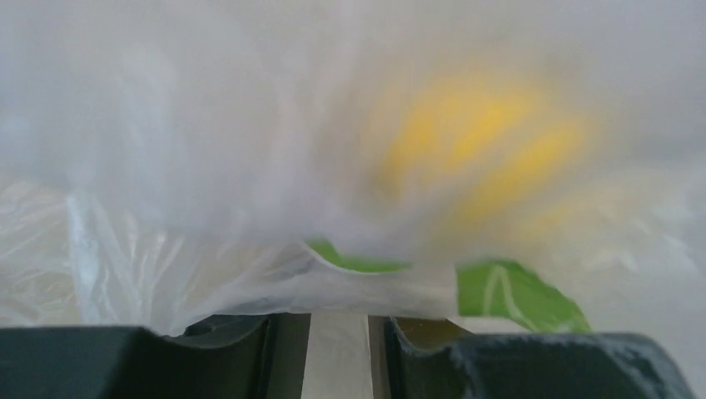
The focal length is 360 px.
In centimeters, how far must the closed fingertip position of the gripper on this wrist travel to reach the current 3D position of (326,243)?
2.4

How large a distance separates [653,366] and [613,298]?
172 millimetres

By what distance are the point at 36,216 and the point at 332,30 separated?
0.523 feet

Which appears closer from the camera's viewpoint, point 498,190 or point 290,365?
point 290,365

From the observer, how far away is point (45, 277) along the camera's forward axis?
159 mm

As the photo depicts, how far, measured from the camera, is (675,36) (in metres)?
0.177

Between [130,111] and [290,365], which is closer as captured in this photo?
[290,365]

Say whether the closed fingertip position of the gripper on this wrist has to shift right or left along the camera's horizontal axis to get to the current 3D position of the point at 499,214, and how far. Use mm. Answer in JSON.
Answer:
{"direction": "right", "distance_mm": 76}

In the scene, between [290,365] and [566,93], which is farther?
[566,93]

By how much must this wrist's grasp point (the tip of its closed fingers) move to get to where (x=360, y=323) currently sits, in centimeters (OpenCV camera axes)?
(0.9, 3.3, 2.1)

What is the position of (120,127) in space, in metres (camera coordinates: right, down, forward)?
(-0.114, -0.036, 0.169)

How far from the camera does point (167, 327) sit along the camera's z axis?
16.1 cm

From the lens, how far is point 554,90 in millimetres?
173

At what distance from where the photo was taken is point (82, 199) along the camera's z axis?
6.48 inches

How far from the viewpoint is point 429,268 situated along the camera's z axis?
170mm

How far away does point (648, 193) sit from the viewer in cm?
17.5

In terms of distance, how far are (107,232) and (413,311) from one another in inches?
5.93

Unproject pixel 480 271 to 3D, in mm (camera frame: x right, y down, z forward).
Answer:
(56, 32, 165)

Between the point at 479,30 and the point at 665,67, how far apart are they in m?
0.097

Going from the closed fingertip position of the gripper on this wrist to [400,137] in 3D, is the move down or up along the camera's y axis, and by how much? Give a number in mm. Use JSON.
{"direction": "up", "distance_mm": 55}

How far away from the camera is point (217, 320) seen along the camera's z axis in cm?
7.9

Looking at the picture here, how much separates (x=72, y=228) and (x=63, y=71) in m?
0.074

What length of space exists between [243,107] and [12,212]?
11.2cm

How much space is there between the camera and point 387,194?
17.1cm

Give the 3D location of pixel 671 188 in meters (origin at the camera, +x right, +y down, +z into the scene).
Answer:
(0.156, -0.007, 0.176)
